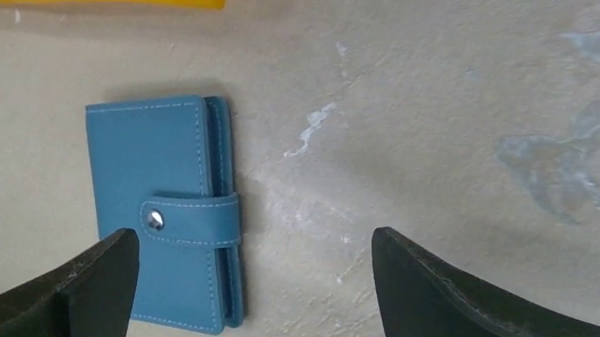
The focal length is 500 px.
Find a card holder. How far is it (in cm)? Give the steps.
Position in the image: (160, 143)
Edge pixels: (155, 100), (181, 328)
Span in pixels = √((181 − 155)² + (328 − 100)²) = 229 px
True span ≈ 10.3 cm
Depth = focal length × true span / span in pixels = 500 × 10.3 / 229 = 22.5 cm
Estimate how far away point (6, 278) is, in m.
0.328
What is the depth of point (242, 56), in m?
0.204
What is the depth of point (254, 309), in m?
0.225
